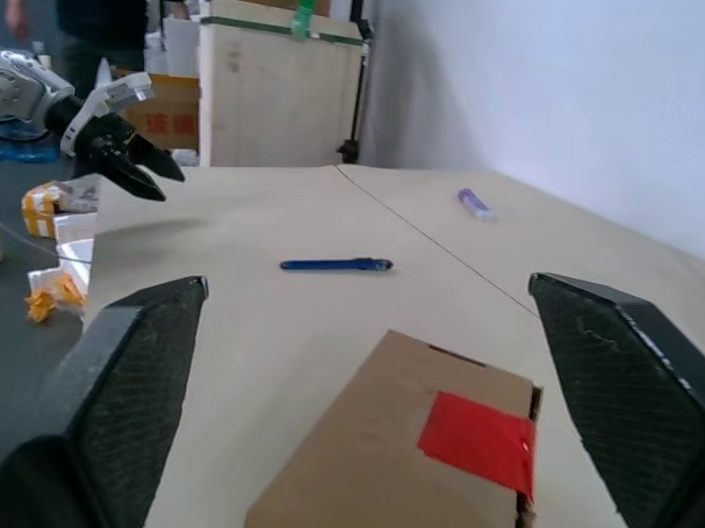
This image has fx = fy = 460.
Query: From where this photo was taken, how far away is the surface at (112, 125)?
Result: Estimated at 46.6 centimetres.
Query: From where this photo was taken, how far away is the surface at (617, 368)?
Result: Estimated at 7.2 centimetres.
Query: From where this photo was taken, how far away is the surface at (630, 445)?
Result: Estimated at 6.9 centimetres.
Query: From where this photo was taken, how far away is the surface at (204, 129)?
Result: Estimated at 119.0 centimetres.
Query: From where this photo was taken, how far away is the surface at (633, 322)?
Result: Estimated at 7.1 centimetres.
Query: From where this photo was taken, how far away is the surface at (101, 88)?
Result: Estimated at 45.6 centimetres.
